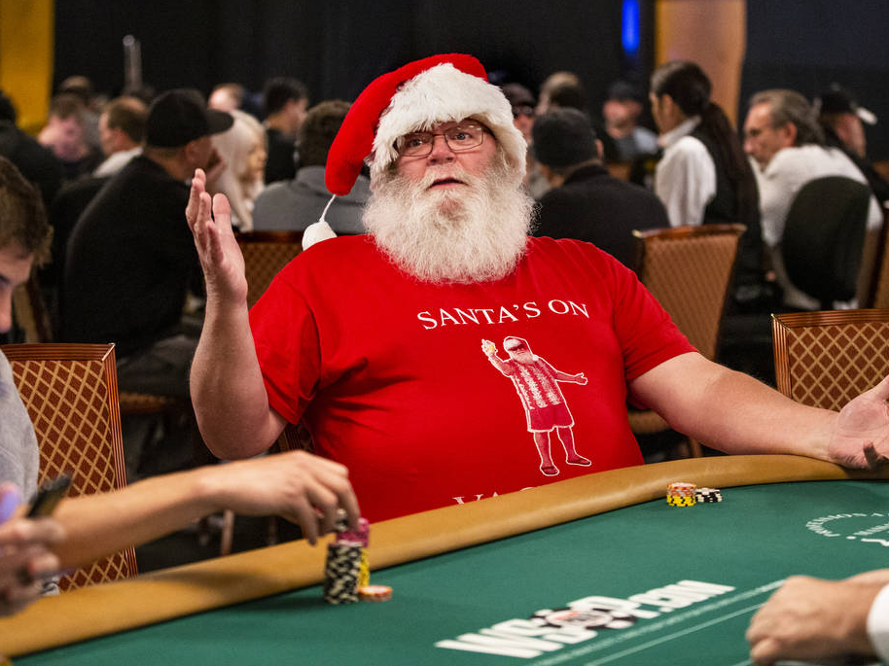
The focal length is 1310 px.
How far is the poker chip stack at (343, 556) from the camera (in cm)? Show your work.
Endpoints: (344, 519), (344, 604)
Physical size ≈ 10.3 cm
Size in the image = 604 - 519 = 85 px
Distance from the camera = focal length × physical size / size in the image = 1310 × 10.3 / 85 = 158.7 cm
